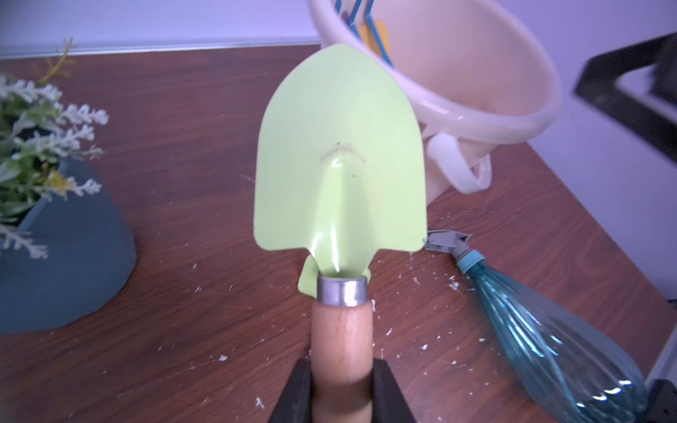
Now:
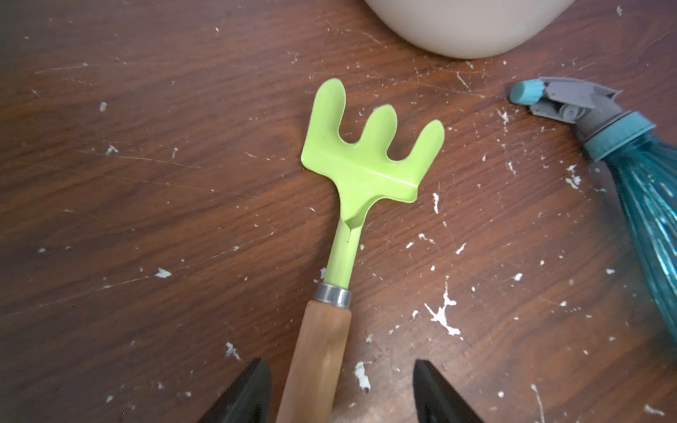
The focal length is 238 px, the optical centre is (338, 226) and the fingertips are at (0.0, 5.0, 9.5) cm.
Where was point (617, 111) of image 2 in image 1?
[466, 248]
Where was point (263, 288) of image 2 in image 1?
[277, 363]
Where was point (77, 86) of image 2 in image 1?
[182, 256]
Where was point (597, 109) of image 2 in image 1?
[457, 247]
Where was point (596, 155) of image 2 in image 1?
[462, 271]
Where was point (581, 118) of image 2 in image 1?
[451, 251]
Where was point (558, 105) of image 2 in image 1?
[437, 245]
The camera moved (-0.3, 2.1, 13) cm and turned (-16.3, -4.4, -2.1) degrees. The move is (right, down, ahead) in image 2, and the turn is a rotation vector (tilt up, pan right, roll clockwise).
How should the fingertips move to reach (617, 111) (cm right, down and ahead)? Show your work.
In image 1: (466, 248)
Lens distortion: small
Without the rotation = (466, 248) rotated by (16.3, 4.4, 2.1) degrees = (493, 184)
Disparity in x = 493 − 617 = -124 px
Pixels from centre = 493 − 338 = 155 px
Depth = (focal length × move right − pixels from centre × move ahead) ÷ disparity = (238 × (-0.3) − 155 × 13) ÷ (-124) = (-71.4 − 2015) ÷ (-124) = -2086.4 ÷ (-124) = 16.8 cm
Right of the camera ≈ 19.8 cm
Down from the camera ≈ -7.8 cm
From the fingertips = (right, down, depth) − fingertips = (19.8, -7.8, 16.8) − (0.0, 5.0, 9.5) = (19.8, -12.8, 7.3) cm
Between the fingers? no
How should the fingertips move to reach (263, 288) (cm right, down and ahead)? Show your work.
In image 1: (277, 363)
Lens distortion: small
Without the rotation = (277, 363) rotated by (16.3, 4.4, 2.1) degrees = (298, 281)
Disparity in x = 298 − 263 = 35 px
Pixels from centre = 298 − 338 = -40 px
Depth = (focal length × move right − pixels from centre × move ahead) ÷ disparity = (238 × (-0.3) − (-40) × 13) ÷ 35 = (-71.4 − (-520)) ÷ 35 = 448.6 ÷ 35 = 12.8 cm
Right of the camera ≈ -4.0 cm
Down from the camera ≈ 3.1 cm
From the fingertips = (right, down, depth) − fingertips = (-4.0, 3.1, 12.8) − (0.0, 5.0, 9.5) = (-4.0, -1.9, 3.3) cm
Between the fingers? no
